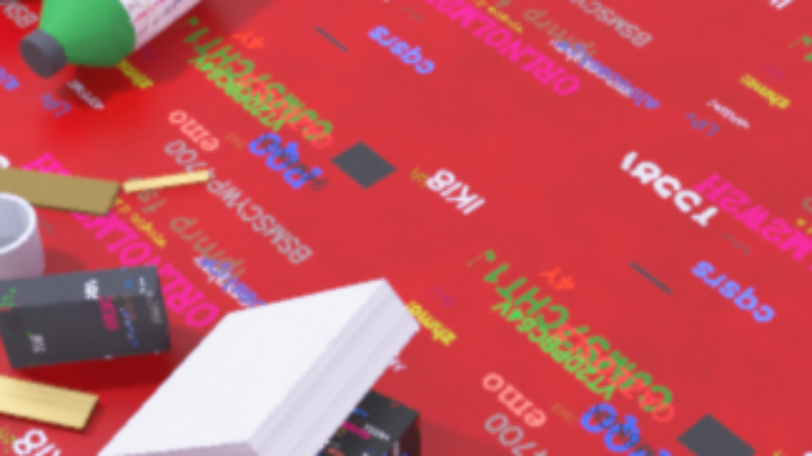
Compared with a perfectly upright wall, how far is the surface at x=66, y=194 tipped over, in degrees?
about 89 degrees
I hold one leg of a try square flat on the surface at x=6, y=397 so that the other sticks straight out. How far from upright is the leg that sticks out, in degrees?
about 1 degree
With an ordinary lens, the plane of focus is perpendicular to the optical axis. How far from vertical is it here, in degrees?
about 46 degrees
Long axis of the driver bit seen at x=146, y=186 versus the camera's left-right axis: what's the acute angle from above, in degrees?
about 11 degrees
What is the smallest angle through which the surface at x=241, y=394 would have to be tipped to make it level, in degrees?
about 40 degrees
